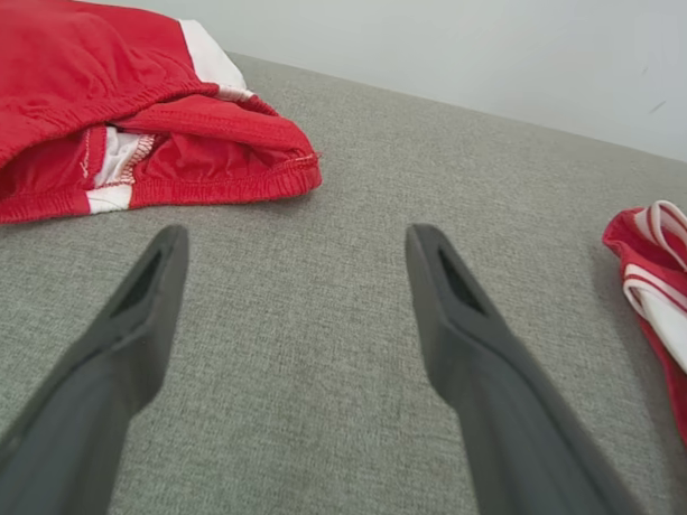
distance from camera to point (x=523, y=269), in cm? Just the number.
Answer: 26.1
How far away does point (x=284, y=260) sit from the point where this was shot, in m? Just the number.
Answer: 0.233
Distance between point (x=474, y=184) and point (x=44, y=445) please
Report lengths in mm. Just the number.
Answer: 280
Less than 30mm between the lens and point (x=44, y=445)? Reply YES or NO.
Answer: NO
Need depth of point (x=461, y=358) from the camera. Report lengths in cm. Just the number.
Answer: 8.2
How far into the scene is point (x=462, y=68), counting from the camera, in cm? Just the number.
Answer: 57.8
